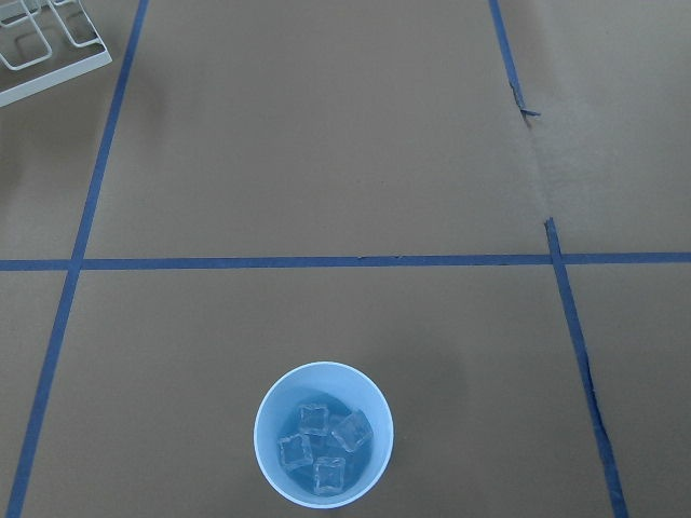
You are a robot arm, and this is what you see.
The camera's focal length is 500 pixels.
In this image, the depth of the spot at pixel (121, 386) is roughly 36.9 centimetres.
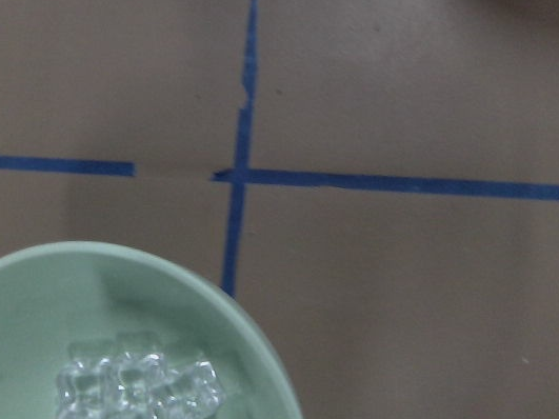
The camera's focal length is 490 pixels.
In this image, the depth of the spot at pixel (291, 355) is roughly 29.7 centimetres.
